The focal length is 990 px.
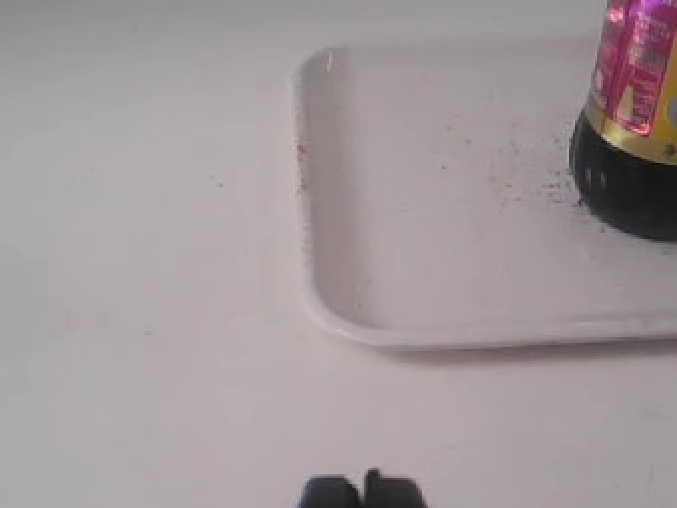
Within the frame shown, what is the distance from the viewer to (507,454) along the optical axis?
293mm

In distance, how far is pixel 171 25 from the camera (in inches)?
19.64

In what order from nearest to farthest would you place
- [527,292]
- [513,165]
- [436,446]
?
1. [436,446]
2. [527,292]
3. [513,165]

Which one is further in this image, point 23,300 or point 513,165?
point 513,165

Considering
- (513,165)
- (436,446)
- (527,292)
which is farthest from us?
(513,165)

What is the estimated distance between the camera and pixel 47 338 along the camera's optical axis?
0.332m

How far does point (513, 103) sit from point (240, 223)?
140 mm

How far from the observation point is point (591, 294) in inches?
13.62

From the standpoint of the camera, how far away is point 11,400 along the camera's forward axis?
0.312 metres

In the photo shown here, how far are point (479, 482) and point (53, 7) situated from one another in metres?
0.352

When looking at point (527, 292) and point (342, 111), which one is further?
point (342, 111)

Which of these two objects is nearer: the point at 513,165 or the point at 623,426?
the point at 623,426

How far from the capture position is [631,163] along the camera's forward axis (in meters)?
0.347

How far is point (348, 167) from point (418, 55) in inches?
3.61

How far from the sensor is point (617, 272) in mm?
354

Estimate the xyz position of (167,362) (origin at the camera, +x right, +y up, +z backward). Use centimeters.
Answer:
(-5.6, -3.6, -32.4)

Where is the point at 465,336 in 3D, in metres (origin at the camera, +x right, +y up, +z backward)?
(0.041, -0.027, -0.321)

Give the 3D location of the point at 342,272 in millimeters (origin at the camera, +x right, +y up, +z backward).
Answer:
(1, -7, -355)

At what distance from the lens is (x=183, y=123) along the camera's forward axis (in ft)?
1.417

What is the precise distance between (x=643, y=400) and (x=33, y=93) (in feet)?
0.976

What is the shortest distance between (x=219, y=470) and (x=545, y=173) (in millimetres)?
187

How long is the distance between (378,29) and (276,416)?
253mm

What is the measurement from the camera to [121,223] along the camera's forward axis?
379 millimetres
